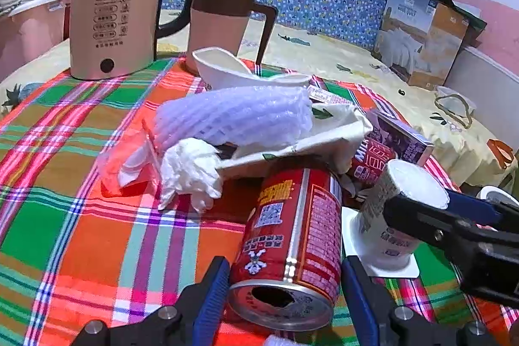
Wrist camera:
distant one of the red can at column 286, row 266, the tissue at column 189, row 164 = the tissue
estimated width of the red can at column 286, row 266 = 4 centimetres
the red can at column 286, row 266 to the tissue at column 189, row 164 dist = 8 centimetres
